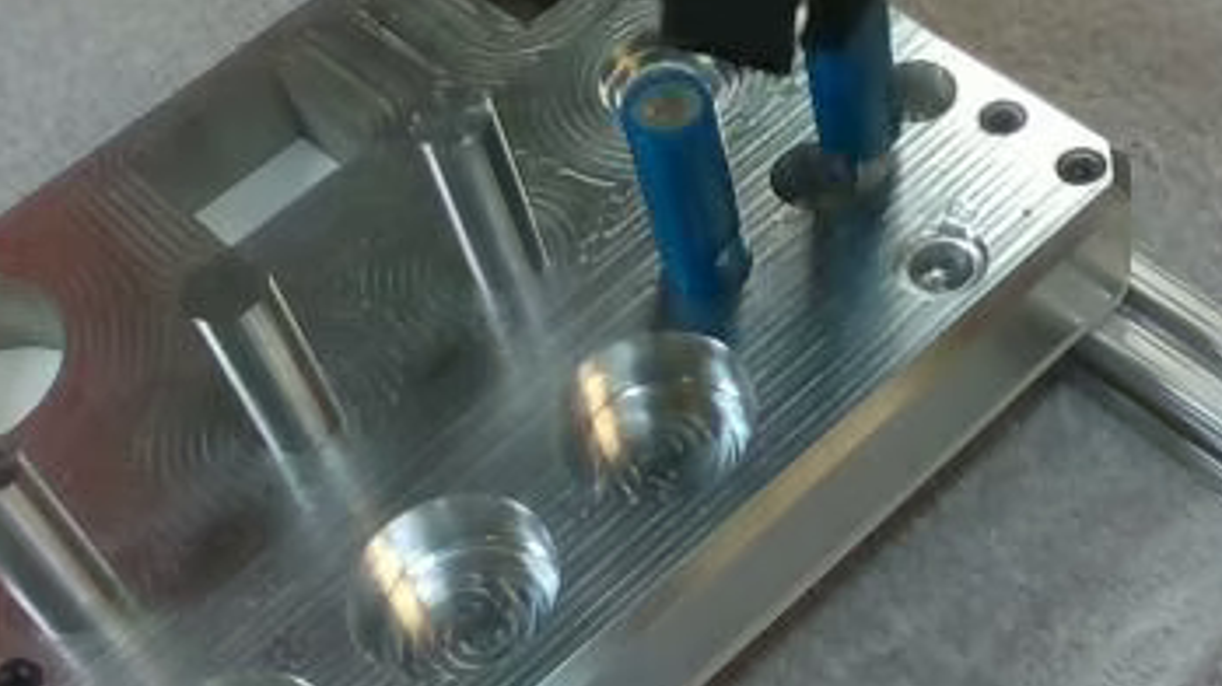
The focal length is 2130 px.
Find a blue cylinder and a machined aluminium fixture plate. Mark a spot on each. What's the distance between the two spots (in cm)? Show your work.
Blue cylinder: at (670, 120), depth ≈ 38.6 cm
Machined aluminium fixture plate: at (383, 505), depth ≈ 40.0 cm
Gap in the image plane ≈ 8.9 cm
Depth gap = 40.0 - 38.6 = 1.4 cm
Straight-line distance = √(gap in the image plane² + depth gap²) = √(8.9² + 1.4²) = 9.0 cm
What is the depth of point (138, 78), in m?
0.547
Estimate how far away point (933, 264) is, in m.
0.415
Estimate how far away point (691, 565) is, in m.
0.386
